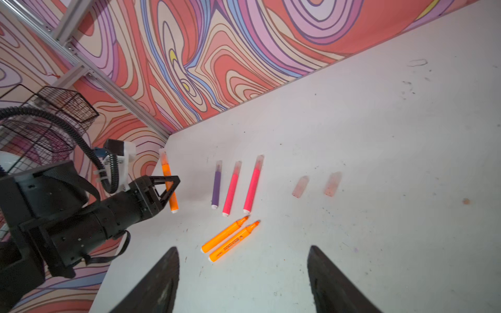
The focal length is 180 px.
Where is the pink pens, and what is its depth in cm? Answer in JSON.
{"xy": [231, 189], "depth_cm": 42.0}
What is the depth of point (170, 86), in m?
0.68
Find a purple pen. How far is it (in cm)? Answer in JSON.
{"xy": [215, 187], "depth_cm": 45.2}
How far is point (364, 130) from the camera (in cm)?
33.3
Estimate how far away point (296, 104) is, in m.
0.47
